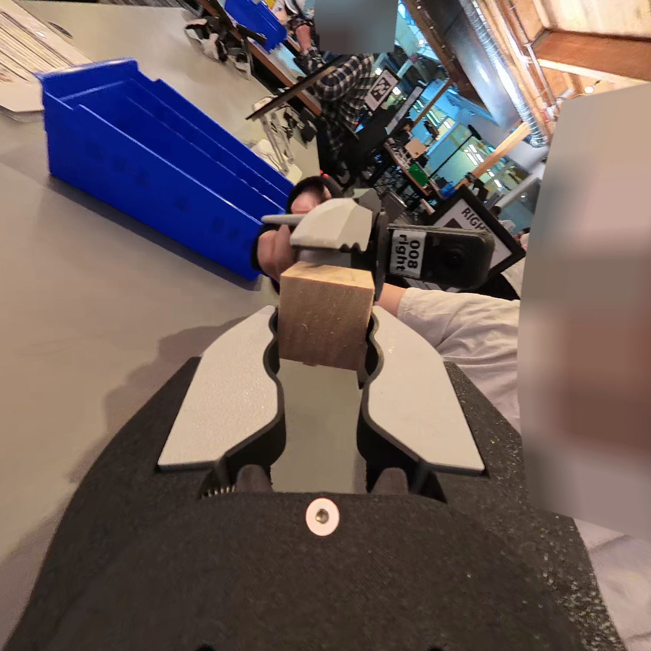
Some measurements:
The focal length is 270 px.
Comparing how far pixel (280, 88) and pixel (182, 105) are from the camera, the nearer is pixel (182, 105).
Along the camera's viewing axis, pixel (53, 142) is 29.0 cm out.
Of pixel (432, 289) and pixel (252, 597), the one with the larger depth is pixel (432, 289).
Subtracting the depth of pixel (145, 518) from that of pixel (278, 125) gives 85.6 cm.
